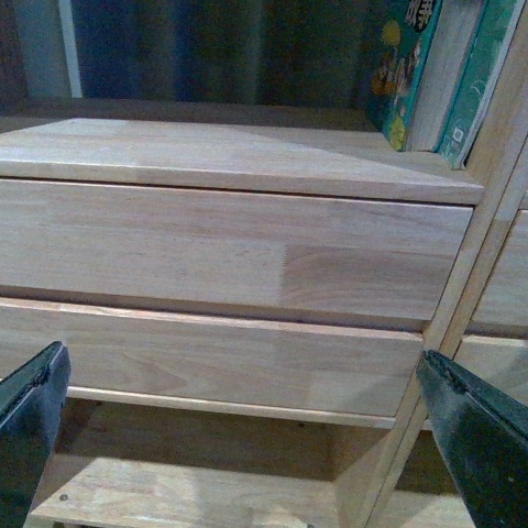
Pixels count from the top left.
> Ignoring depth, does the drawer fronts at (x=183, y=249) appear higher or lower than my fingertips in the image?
Higher.
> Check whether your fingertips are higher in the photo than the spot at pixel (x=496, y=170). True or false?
False.
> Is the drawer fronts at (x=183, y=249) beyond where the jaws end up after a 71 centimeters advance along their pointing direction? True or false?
False.
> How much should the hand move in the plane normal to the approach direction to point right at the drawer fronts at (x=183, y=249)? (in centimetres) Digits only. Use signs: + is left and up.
2.9, -13.6
